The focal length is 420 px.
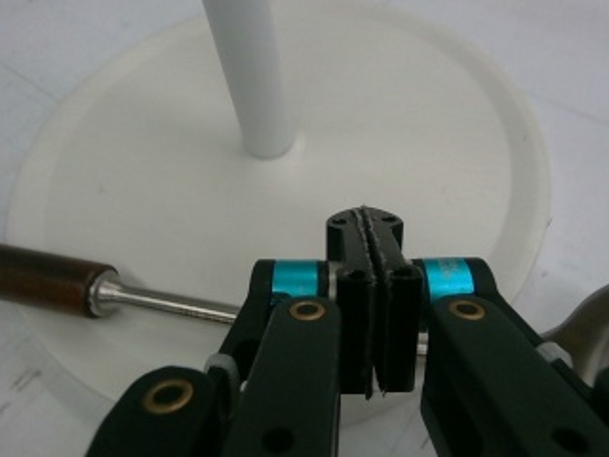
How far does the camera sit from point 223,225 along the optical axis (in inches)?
5.69

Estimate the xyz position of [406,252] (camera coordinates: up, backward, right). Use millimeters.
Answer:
(-8, -130, 32)

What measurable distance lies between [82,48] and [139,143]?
10.5cm

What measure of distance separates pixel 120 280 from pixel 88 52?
15.8cm

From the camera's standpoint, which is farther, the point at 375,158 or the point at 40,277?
the point at 375,158

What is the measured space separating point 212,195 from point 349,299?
91 mm

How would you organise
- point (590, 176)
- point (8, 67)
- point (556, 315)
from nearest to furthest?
1. point (556, 315)
2. point (590, 176)
3. point (8, 67)

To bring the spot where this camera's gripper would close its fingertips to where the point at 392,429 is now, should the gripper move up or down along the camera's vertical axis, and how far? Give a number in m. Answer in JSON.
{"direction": "down", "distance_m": 0.050}

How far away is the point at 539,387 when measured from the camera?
0.051 metres

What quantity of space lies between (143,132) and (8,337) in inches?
3.55

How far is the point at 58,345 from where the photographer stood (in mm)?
129

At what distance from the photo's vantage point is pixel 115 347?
0.126 m

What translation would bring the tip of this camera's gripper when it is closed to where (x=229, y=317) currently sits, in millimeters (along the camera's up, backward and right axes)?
(-20, -14, -35)

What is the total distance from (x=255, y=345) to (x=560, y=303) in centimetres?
10.5

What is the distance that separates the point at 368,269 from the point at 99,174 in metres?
0.129

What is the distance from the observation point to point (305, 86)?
0.177m

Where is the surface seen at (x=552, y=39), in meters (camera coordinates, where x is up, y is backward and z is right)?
(0.089, -0.190, 0.117)

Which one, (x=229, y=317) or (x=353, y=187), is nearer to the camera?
(x=229, y=317)

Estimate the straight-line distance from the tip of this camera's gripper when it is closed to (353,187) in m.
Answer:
0.040

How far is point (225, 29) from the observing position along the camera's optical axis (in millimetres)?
117

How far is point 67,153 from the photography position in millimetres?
172

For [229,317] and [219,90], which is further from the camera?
[219,90]

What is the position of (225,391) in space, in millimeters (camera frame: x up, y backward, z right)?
(-24, -62, -12)

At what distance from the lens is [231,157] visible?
0.161 m

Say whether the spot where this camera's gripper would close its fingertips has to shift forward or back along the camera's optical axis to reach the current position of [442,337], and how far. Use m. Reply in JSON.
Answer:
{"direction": "back", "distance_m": 0.048}

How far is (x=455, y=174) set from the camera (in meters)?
0.144

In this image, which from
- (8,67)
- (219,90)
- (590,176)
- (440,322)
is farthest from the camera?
(8,67)
